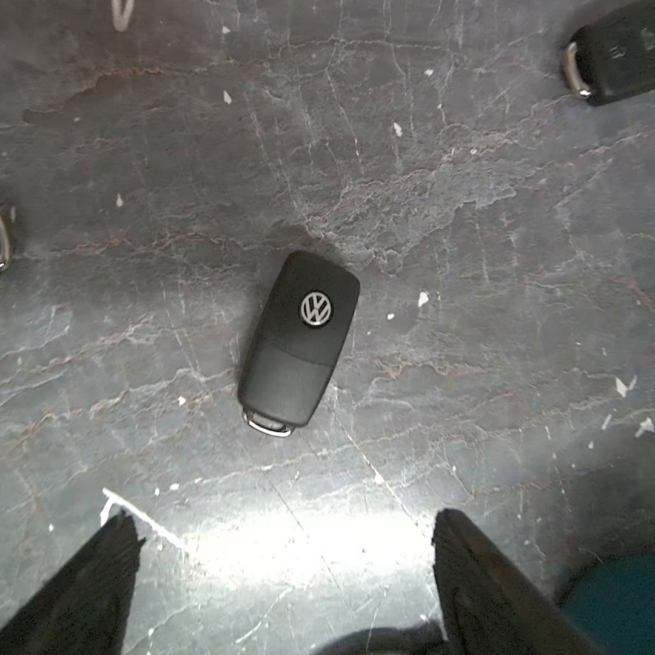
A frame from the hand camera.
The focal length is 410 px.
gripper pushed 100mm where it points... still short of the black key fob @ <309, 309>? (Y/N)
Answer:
N.
